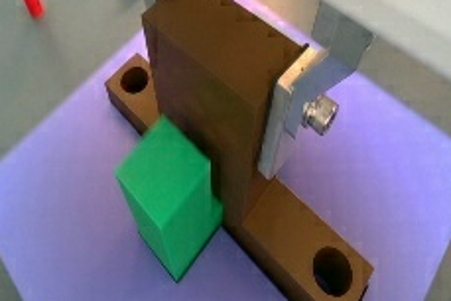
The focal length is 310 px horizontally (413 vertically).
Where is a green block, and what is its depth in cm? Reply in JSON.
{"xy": [166, 181], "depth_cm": 13.1}
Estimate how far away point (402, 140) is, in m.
0.20
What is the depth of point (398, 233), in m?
0.17
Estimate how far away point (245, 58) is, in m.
0.12
